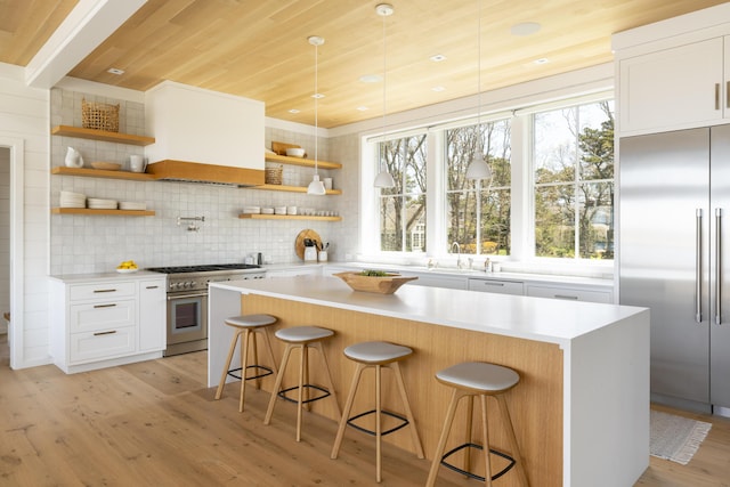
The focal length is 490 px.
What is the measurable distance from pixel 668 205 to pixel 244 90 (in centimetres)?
415

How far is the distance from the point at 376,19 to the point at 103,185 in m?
3.35

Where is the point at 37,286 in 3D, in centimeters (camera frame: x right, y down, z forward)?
(-318, 42, 471)

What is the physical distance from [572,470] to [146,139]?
4.81 meters

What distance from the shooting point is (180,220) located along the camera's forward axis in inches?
221

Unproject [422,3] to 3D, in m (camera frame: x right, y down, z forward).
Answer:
(0.39, -1.60, 3.26)

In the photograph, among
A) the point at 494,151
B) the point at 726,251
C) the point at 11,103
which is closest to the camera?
the point at 726,251

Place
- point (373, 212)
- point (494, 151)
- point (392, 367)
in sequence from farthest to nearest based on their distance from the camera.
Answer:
1. point (373, 212)
2. point (494, 151)
3. point (392, 367)

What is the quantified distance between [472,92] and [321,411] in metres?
3.75

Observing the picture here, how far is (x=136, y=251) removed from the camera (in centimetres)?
527

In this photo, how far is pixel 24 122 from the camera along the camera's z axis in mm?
4594

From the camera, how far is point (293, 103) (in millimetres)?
5766

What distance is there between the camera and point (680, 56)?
3535mm

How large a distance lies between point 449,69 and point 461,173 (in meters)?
1.59

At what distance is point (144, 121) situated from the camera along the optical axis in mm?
5324

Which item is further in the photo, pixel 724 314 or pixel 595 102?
pixel 595 102

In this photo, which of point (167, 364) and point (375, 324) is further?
point (167, 364)

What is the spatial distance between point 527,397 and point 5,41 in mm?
4686

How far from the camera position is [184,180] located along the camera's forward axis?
537 cm

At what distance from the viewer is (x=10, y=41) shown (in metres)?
3.95

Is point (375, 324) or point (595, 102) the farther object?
point (595, 102)

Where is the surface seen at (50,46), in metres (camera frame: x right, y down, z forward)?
(-2.49, -1.57, 3.86)

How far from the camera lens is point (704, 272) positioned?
3.44 metres
